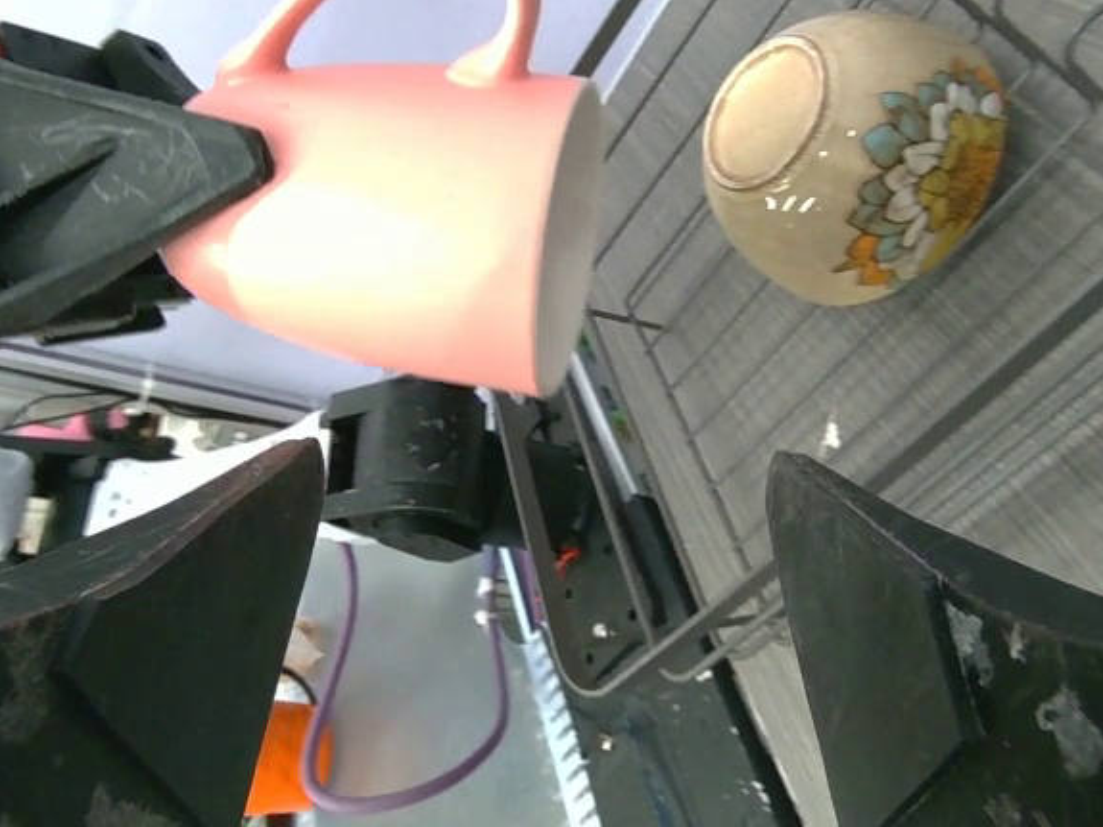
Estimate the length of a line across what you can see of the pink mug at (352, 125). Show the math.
Physical size ≈ 10.0 cm
Opposite edges: (193, 98), (600, 168)
Apparent size = √((600 − 193)² + (168 − 98)²) = 413 px
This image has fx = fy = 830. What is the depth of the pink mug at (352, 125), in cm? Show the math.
Distance = focal length × physical size ÷ apparent size = 830 × 10.0 ÷ 413 = 20.1 cm
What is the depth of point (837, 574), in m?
0.11
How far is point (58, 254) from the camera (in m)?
0.20
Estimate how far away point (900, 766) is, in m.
0.09
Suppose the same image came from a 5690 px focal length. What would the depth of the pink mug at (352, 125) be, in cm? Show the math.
Distance = focal length × physical size ÷ apparent size = 5690 × 10.0 ÷ 413 = 137.8 cm
